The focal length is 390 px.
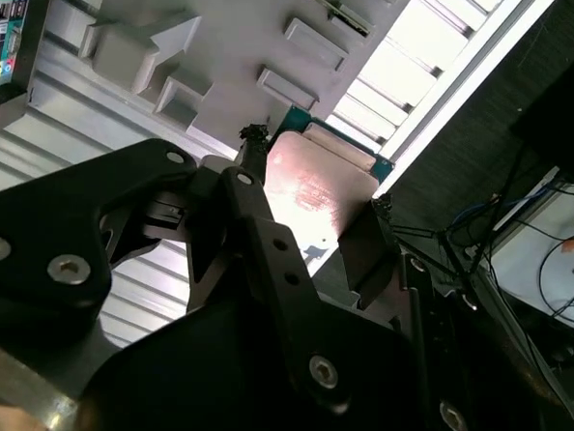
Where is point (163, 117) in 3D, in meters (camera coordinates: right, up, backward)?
(-0.107, 0.085, -0.330)

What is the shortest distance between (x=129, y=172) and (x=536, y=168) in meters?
1.491

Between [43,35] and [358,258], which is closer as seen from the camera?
[358,258]

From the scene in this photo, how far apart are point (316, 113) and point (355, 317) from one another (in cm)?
30.0

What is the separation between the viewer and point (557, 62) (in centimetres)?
112.3

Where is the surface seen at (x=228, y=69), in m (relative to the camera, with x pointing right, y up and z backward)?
(-0.053, 0.132, -0.343)

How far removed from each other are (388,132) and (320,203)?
26.2 cm

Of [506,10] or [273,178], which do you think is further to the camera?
[506,10]

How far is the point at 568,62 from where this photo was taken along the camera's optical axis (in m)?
1.123

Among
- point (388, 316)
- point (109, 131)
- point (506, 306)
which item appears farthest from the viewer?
point (506, 306)

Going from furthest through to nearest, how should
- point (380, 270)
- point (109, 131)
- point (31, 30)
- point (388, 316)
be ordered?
point (109, 131) → point (31, 30) → point (380, 270) → point (388, 316)

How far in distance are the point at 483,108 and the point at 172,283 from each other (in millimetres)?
1135

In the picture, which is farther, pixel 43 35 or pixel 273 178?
pixel 43 35

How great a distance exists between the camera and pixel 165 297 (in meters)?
0.507

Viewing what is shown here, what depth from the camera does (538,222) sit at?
4.139 ft

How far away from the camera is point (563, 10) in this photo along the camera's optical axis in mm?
1050

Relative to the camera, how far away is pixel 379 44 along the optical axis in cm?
33.0

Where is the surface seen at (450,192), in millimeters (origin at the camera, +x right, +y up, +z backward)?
(587, 82, -1375)

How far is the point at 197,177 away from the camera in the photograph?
108mm

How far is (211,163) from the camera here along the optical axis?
119 mm

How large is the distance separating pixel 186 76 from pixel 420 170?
114.5 centimetres

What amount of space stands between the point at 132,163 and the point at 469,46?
34.1cm

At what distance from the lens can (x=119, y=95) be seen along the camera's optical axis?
0.364 metres
